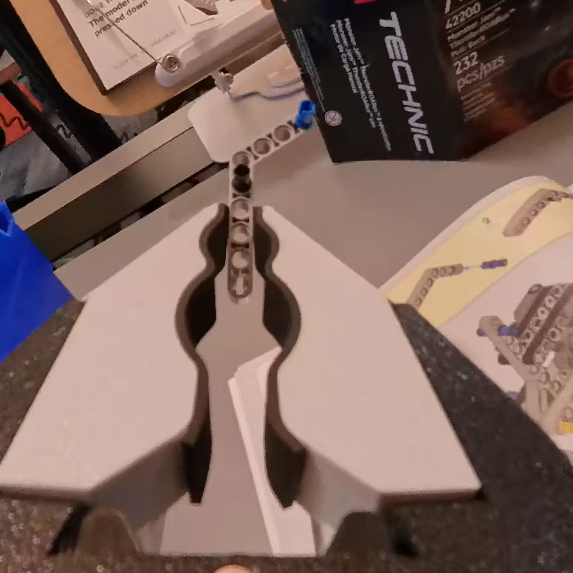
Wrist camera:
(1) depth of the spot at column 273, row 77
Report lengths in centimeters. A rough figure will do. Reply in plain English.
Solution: The estimated depth of the spot at column 273, row 77 from the camera is 46 cm.
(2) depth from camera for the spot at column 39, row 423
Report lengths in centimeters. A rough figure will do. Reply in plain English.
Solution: Along the camera's viewing axis, the spot at column 39, row 423 is 7 cm out.
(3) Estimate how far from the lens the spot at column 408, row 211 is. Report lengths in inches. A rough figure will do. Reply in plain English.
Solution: The camera sees the spot at column 408, row 211 at a depth of 11 in.
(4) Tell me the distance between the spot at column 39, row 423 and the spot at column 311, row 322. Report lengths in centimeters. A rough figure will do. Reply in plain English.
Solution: The Euclidean distance from the spot at column 39, row 423 to the spot at column 311, row 322 measures 5 cm.
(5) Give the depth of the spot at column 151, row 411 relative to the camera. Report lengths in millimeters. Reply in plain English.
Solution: From the viewpoint of this photo, the spot at column 151, row 411 is 74 mm away.
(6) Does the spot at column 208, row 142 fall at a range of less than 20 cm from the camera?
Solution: No.
